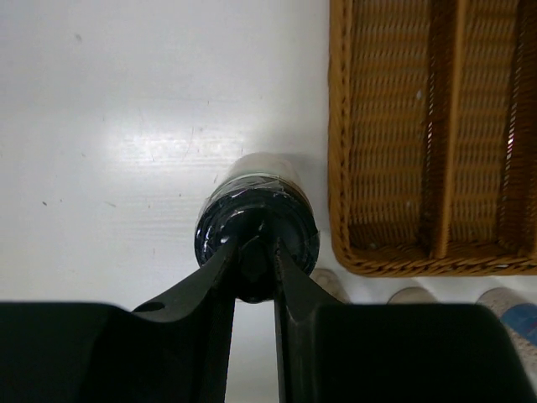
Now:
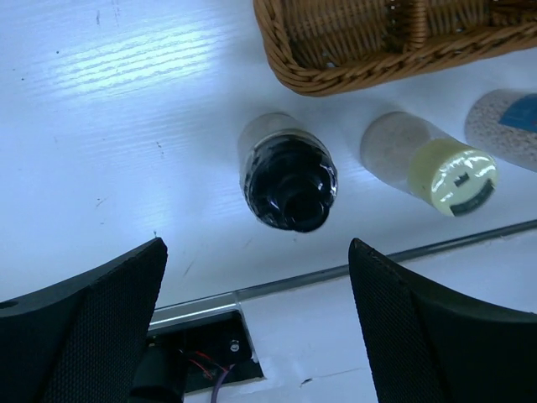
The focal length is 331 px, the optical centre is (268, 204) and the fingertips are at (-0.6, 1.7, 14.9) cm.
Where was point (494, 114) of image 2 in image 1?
[497, 310]
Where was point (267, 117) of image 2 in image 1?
[317, 273]
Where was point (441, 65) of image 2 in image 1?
[457, 274]
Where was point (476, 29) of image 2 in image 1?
[485, 244]
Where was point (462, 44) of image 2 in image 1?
[473, 262]
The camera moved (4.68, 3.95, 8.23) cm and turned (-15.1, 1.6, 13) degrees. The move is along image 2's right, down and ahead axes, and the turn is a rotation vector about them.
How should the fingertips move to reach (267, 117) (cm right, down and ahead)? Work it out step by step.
Same point in image 1: (317, 273)
Lens distortion: small
Without the rotation = (317, 273) rotated by (15.1, -1.6, -13) degrees = (311, 174)
Parallax in y = 174 - 117 = 57 px
Pixels from centre = 174 - 204 = -30 px
Depth = (focal length * move down - pixels from centre * move ahead) / parallax = (331 * 3.95 - (-30) * 8.23) / 57 = (1307.45 - (-246.9)) / 57 = 1554.35 / 57 = 27.3 cm
Right of the camera = (x - centre x) * depth / focal length = (267 - 268) * 27.3 / 331 = -0.1 cm
Down from the camera = (y - centre y) * depth / focal length = (117 - 204) * 27.3 / 331 = -7.2 cm
From the fingertips = (right, down, depth) - fingertips = (-0.1, -7.2, 27.3) - (-0.6, 1.7, 14.9) = (0.5, -8.9, 12.4) cm
Would closing now pinch that exact spot? no
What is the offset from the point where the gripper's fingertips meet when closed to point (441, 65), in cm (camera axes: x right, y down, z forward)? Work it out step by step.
Same point in image 1: (457, 274)
Lens distortion: small
Without the rotation = (457, 274) rotated by (15.1, -1.6, -13) degrees = (445, 144)
Parallax in y = 144 - 65 = 79 px
Pixels from centre = 144 - 204 = -60 px
Depth = (focal length * move down - pixels from centre * move ahead) / parallax = (331 * 3.95 - (-60) * 8.23) / 79 = (1307.45 - (-493.8)) / 79 = 1801.25 / 79 = 22.8 cm
Right of the camera ~ 12.1 cm
Down from the camera ~ -9.7 cm
From the fingertips = (right, down, depth) - fingertips = (12.1, -9.7, 22.8) - (-0.6, 1.7, 14.9) = (12.7, -11.4, 7.9) cm
Would closing now pinch that exact spot? no
